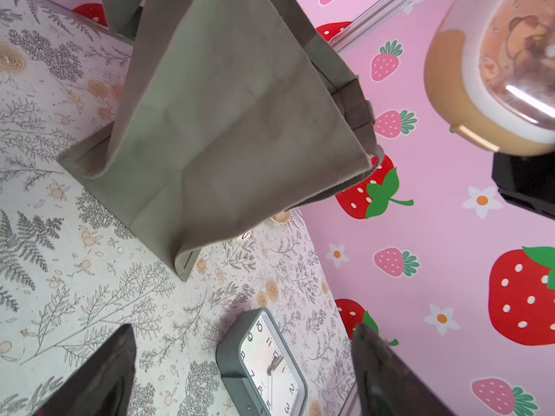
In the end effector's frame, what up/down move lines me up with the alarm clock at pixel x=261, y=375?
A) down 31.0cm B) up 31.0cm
A)

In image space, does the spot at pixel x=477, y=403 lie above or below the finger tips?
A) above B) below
B)

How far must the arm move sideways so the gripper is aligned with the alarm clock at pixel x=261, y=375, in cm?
Right 1.9cm

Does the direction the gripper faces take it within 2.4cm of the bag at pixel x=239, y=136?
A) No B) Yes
B)

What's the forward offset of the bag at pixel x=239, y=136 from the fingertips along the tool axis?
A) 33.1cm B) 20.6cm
B)

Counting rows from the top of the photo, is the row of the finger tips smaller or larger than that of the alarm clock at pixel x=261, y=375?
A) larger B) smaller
B)

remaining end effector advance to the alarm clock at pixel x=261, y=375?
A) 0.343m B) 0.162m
B)

